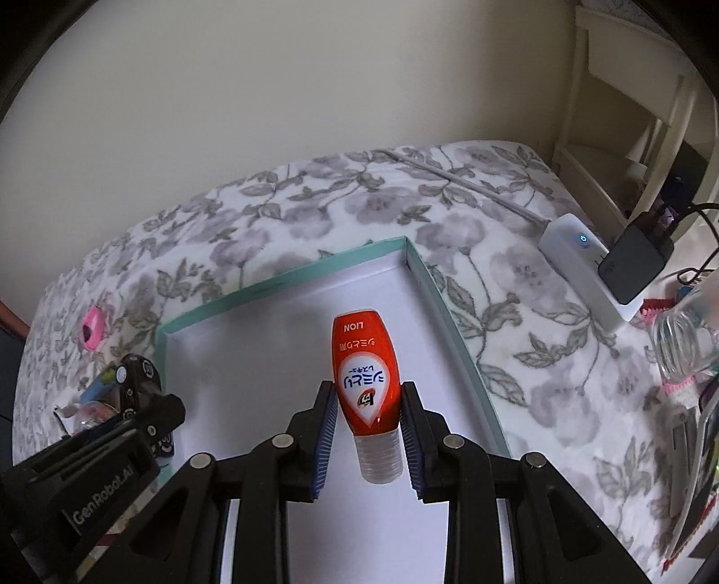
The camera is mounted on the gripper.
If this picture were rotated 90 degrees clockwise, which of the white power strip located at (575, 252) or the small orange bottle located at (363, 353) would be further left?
the small orange bottle
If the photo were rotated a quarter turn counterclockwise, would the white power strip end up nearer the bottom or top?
top
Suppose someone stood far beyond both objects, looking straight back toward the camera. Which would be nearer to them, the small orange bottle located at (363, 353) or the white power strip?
the white power strip
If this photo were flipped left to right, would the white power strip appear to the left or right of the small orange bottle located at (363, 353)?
left
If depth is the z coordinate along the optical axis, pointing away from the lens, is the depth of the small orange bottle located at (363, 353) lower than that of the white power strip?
yes
